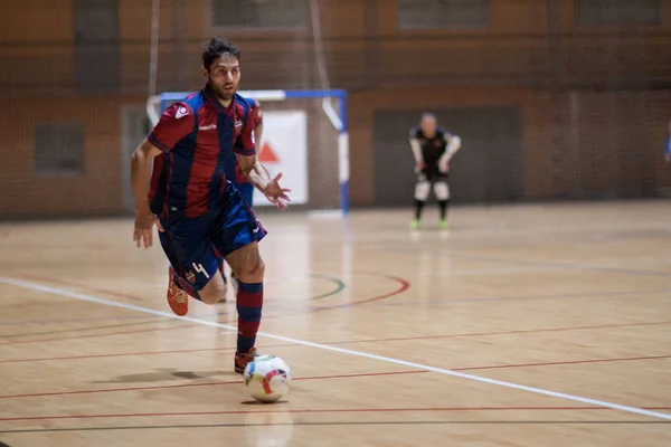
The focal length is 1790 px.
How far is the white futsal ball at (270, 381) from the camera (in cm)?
855.6
